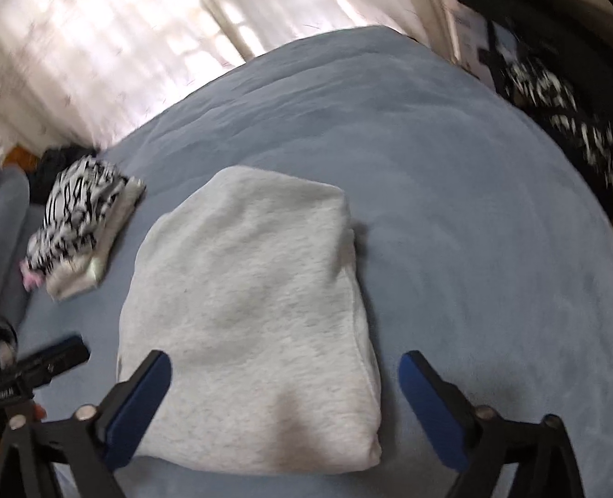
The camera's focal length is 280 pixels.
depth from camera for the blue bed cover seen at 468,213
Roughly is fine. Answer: 0.27 meters
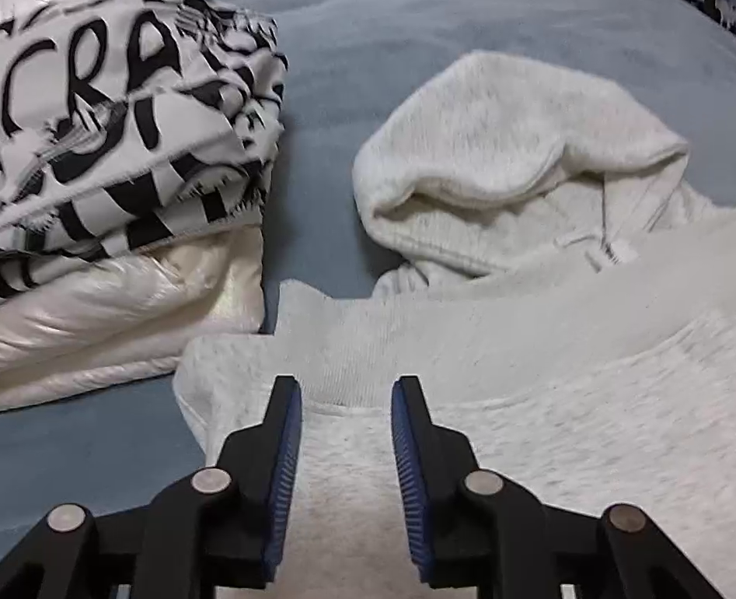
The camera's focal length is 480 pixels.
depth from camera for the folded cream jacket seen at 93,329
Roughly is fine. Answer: 0.25 meters
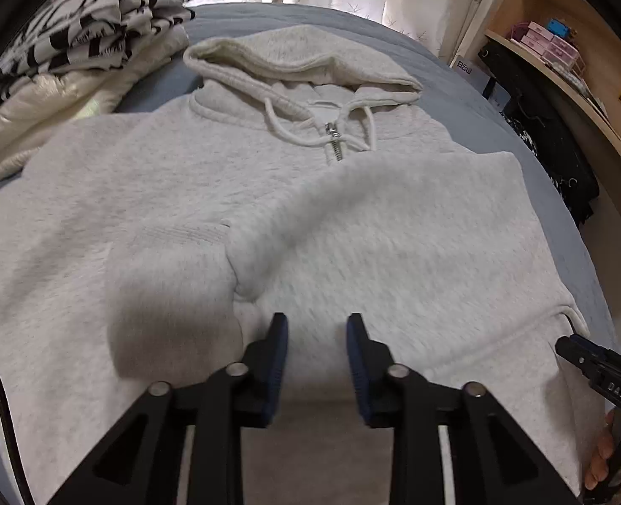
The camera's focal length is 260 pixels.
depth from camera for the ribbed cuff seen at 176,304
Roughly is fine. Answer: 0.09 meters
